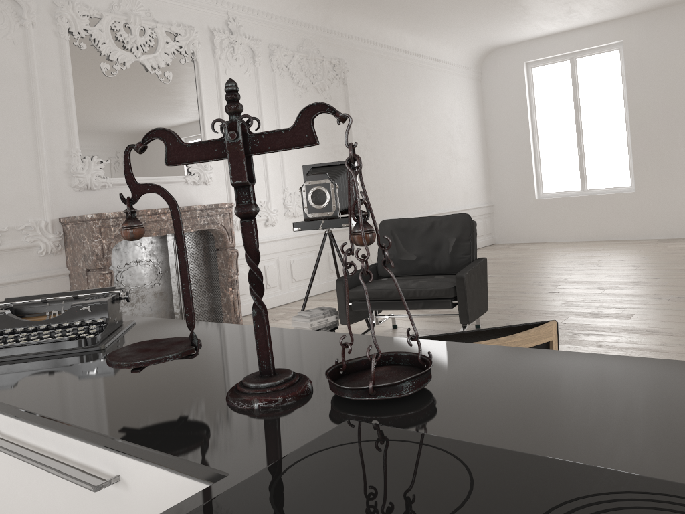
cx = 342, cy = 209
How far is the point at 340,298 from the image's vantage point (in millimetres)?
4381

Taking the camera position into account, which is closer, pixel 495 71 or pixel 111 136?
pixel 111 136

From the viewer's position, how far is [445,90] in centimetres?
1059

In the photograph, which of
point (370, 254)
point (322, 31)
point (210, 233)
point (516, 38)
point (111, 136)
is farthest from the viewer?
point (516, 38)

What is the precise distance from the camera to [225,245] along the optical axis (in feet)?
18.9

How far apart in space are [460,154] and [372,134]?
2.80m

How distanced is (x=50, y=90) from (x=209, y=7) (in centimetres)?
208

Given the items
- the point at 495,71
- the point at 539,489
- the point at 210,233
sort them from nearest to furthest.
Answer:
the point at 539,489 → the point at 210,233 → the point at 495,71

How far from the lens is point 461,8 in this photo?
874 centimetres

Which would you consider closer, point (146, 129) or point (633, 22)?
point (146, 129)

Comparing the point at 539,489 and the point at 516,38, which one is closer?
the point at 539,489

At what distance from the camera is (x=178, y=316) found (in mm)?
5913

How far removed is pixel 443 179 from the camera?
405 inches

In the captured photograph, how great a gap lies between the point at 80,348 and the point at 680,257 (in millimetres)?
8161

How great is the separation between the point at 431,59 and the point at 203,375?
9.76 metres

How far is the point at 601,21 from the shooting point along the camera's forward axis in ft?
33.7

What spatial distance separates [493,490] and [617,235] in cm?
1098

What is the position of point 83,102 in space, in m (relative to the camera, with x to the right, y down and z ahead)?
(-2.26, -0.94, 5.18)

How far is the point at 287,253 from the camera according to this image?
7075mm

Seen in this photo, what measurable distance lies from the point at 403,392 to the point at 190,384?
39 centimetres

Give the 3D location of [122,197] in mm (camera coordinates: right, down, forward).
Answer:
(-350, -19, 941)

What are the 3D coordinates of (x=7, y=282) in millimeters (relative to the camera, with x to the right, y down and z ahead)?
(-2578, 561, 4544)

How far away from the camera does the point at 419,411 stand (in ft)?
2.53
